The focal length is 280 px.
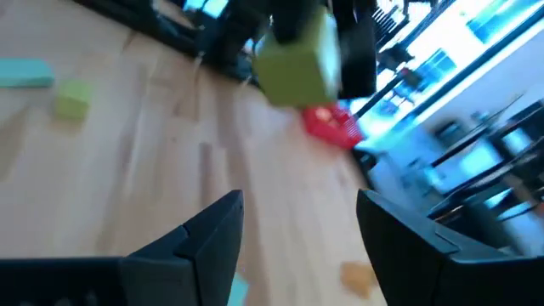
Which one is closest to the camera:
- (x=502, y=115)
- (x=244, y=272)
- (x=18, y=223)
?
(x=18, y=223)

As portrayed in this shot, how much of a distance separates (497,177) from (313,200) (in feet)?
11.466

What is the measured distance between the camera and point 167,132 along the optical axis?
393 millimetres

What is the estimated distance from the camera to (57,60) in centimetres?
35.5

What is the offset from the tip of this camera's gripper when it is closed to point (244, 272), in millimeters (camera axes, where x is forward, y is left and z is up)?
(220, 50, -124)

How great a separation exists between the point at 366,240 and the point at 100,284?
8.2 cm

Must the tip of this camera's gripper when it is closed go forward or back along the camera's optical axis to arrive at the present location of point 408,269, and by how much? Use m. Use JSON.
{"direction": "back", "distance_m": 0.038}

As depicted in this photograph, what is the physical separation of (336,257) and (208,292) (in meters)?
0.414

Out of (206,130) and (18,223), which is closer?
(18,223)

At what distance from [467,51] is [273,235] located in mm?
4472

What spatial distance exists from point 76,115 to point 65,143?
4.2cm

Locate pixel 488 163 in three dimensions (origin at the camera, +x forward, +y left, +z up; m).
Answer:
(3.349, -2.601, -0.121)

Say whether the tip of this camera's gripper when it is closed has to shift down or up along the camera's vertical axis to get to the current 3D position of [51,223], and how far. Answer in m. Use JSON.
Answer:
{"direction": "down", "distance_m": 0.044}

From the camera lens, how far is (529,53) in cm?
349.1

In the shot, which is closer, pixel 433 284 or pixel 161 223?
pixel 433 284

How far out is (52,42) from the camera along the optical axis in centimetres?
36.8

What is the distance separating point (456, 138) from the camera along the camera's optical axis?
3.943 meters

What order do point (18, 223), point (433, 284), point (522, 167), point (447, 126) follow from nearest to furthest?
point (433, 284), point (18, 223), point (522, 167), point (447, 126)

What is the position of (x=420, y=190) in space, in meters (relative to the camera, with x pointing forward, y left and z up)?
(3.503, -1.835, -0.475)

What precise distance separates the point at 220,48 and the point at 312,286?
461mm

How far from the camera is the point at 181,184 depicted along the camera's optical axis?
35.3 cm

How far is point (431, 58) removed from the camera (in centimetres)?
387.9

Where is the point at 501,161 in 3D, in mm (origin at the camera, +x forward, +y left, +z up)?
(3114, -2566, -83)

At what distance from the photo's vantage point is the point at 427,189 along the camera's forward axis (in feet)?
11.943

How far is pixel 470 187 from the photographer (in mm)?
3173

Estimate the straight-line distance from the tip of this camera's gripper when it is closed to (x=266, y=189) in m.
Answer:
0.339

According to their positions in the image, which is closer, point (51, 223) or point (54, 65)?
point (51, 223)
